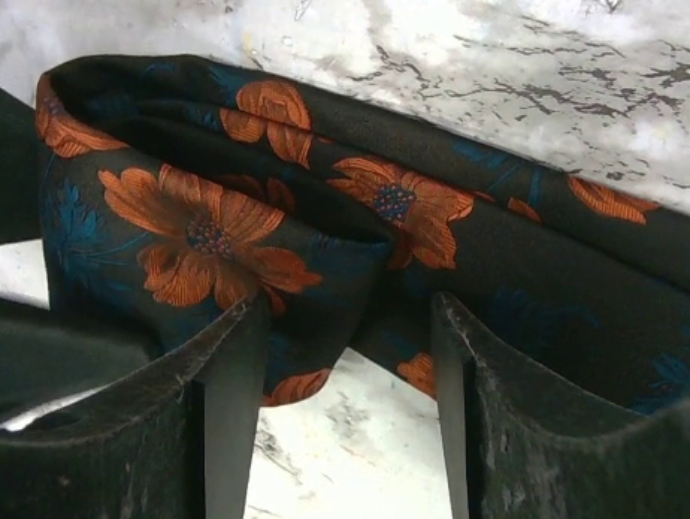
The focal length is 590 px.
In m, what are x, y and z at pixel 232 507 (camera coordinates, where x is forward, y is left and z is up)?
(0.108, 0.020, -0.044)

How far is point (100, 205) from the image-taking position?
0.453 feet

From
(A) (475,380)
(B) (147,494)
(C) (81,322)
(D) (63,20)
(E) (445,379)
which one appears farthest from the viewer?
(D) (63,20)

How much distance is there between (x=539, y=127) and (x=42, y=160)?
118 mm

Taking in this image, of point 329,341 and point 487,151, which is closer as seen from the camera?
point 487,151

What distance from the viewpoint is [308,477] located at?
210 mm

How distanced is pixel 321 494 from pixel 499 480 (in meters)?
0.153

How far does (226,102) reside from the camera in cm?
16.0

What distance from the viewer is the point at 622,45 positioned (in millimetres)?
112

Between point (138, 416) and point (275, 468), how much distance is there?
6.02 inches

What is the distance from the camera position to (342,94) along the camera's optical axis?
15.0 centimetres

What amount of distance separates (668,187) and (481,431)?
72mm

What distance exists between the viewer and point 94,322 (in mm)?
143

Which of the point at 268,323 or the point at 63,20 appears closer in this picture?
the point at 268,323

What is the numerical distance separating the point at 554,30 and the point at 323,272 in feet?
0.240

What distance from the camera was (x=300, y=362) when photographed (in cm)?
15.4

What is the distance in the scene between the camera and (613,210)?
11.9 cm

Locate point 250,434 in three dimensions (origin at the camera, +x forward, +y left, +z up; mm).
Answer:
(123, 19, -36)

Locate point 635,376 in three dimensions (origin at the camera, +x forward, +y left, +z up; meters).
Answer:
(0.120, -0.061, -0.024)

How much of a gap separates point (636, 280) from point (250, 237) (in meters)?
0.084

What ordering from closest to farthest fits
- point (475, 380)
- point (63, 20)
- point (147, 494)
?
point (147, 494) → point (475, 380) → point (63, 20)

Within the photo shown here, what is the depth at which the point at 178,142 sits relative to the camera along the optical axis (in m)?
0.157
